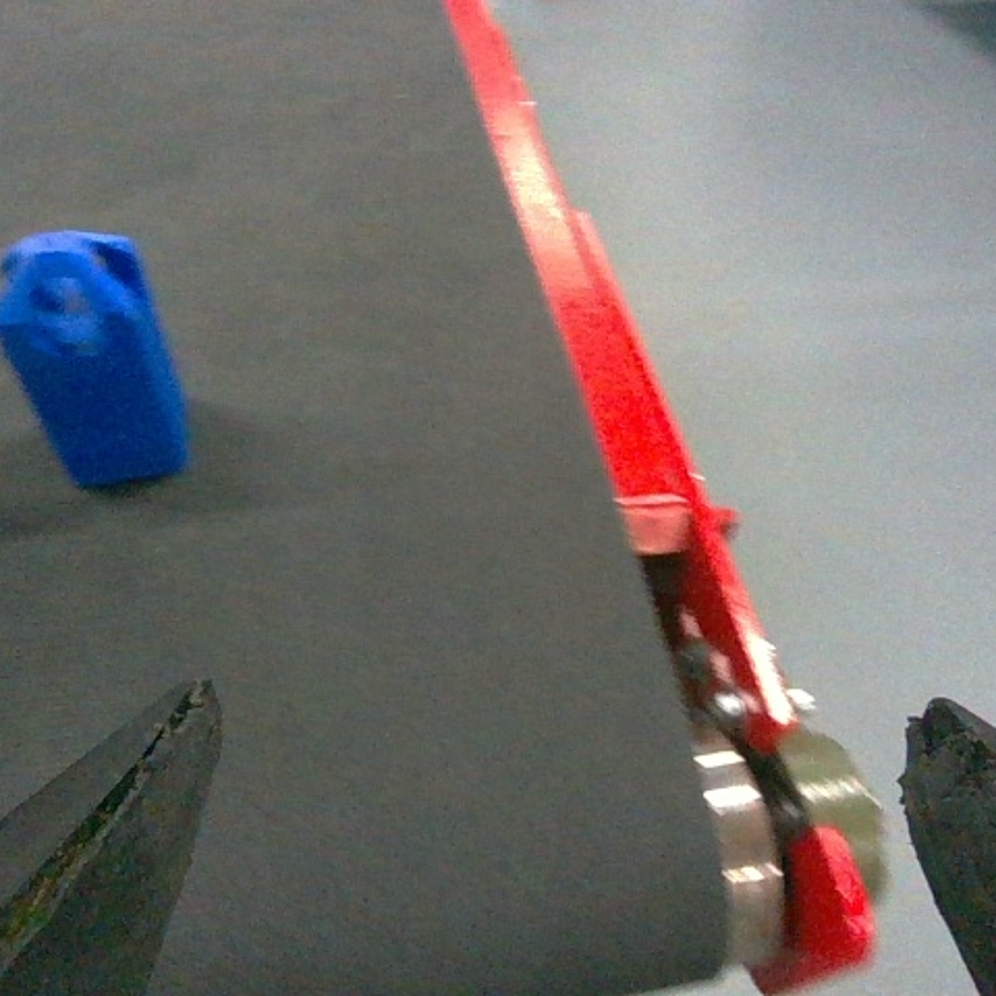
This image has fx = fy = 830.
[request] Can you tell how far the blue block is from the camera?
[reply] 28.2 cm.
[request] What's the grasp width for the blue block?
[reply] 5.0 cm.
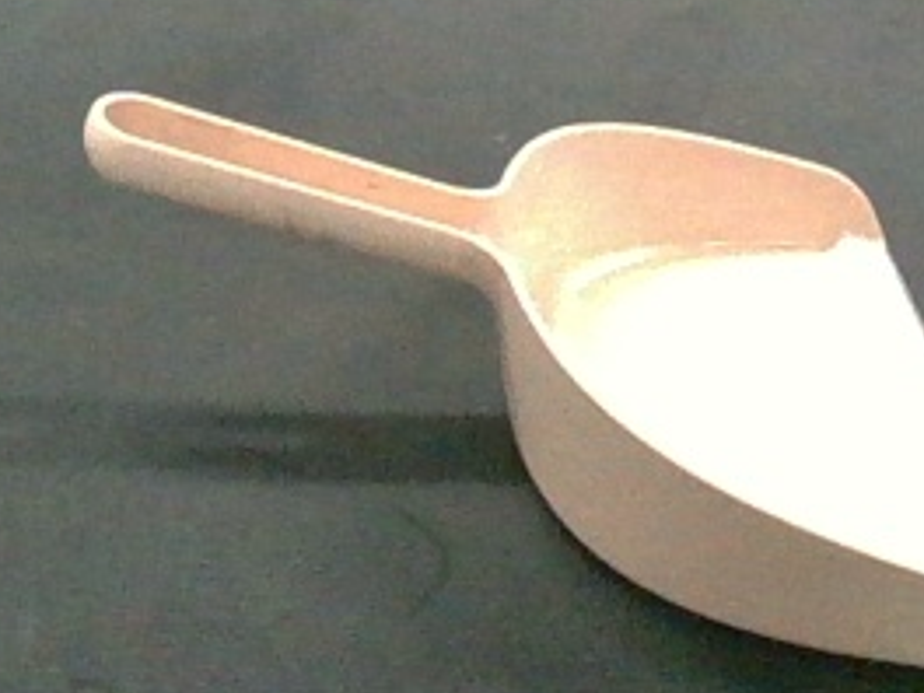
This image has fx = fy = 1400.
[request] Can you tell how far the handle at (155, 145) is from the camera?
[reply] 39.1 cm.
